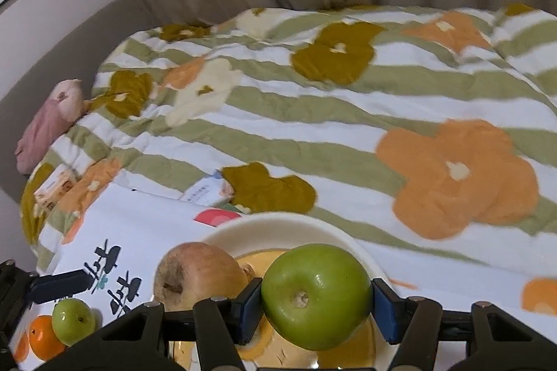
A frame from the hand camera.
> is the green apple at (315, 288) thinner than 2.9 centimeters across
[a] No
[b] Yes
a
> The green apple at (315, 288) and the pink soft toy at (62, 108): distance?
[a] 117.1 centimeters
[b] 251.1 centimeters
a
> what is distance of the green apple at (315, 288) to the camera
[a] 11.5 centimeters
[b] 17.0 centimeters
a
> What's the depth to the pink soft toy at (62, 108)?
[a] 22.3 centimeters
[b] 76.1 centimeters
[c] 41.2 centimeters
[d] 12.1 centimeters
b
